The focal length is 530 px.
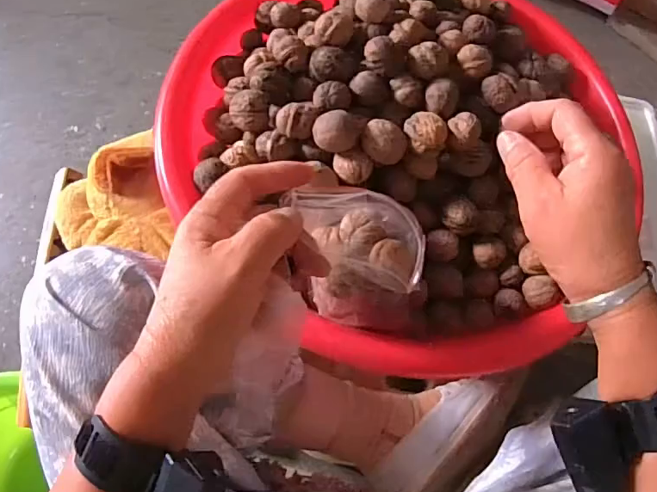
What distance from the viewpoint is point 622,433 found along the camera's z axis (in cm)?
26.0

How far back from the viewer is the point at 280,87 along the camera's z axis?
471 mm

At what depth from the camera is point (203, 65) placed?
514mm

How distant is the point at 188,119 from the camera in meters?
0.49

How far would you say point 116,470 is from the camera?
0.26m

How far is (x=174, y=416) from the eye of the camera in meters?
0.28

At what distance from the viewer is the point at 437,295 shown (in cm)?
48.8

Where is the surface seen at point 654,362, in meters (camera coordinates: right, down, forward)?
(0.184, 0.060, 0.254)

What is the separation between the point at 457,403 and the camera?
55.0 cm

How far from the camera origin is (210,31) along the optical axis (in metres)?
0.52
